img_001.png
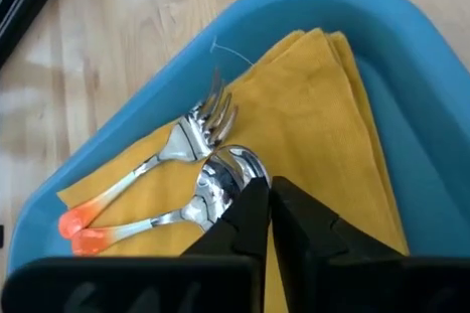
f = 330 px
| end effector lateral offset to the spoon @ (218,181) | left by 0.018m |
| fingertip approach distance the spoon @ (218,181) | 0.023m |
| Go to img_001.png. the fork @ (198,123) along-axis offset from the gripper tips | 0.054m |
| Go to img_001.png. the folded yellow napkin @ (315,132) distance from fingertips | 0.027m |
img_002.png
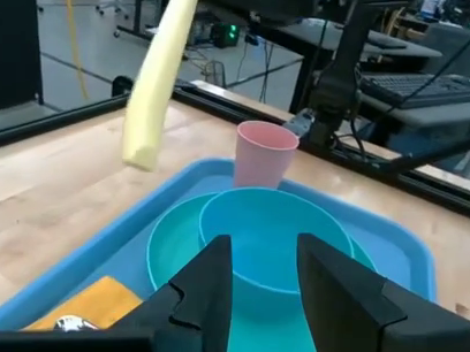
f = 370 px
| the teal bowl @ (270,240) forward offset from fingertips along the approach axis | 0.282m |
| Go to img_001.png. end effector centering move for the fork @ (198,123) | left by 0.028m, up by 0.005m |
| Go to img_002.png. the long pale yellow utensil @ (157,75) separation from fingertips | 0.093m |
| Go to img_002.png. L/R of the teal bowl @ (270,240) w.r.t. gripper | right |
